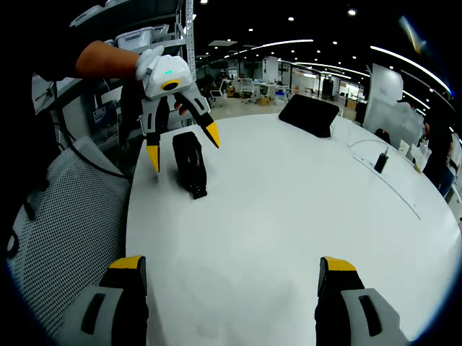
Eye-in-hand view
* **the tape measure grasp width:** 4.7 cm.
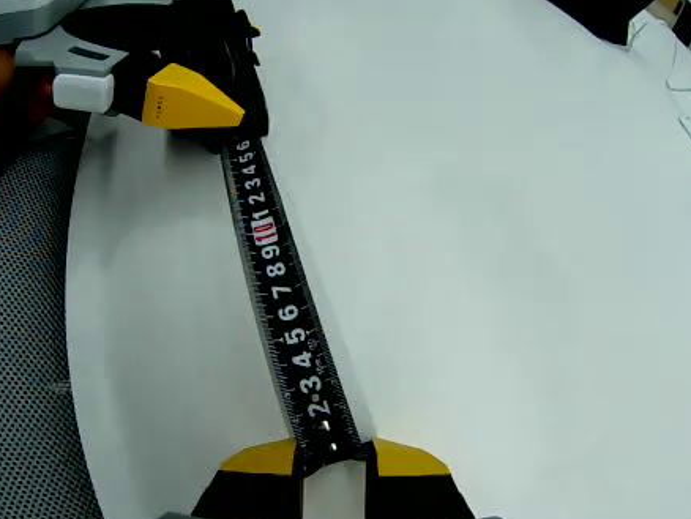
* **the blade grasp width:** 2.2 cm.
